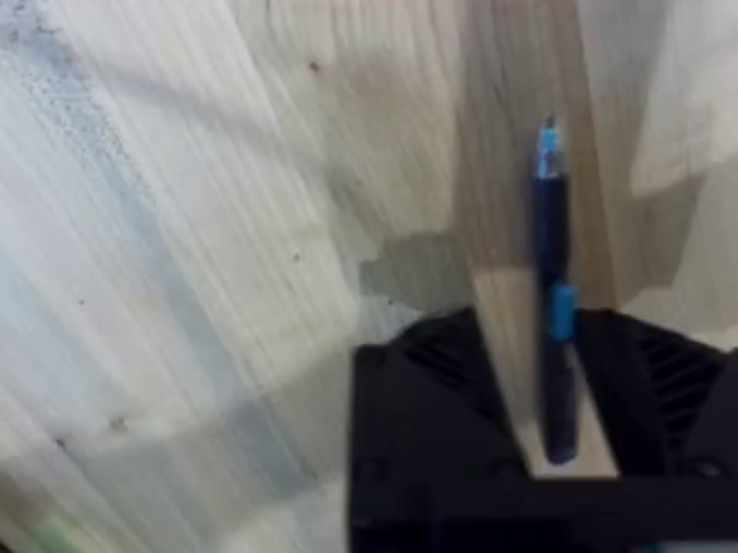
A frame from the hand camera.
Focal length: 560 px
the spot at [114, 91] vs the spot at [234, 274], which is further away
The spot at [234, 274] lies farther out.
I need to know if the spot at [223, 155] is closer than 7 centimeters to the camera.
nope
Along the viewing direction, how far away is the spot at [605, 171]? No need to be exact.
Approximately 18 centimeters.
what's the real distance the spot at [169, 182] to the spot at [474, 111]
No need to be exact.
That's roughly 10 centimeters.
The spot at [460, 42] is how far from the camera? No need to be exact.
Somewhere near 16 centimeters.
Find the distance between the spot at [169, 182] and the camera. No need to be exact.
Its depth is about 18 centimeters.
